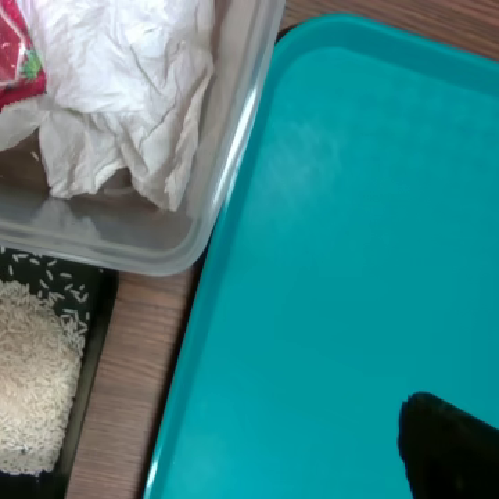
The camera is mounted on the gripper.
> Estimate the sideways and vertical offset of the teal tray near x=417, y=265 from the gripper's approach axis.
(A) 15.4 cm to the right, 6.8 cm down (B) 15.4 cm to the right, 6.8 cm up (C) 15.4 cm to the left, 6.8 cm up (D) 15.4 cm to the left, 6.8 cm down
(A)
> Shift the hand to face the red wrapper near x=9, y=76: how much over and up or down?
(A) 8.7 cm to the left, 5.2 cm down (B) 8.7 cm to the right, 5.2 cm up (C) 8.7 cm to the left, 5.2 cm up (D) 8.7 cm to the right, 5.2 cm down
(C)
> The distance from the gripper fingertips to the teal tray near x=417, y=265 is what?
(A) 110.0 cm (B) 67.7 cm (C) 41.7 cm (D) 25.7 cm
(D)
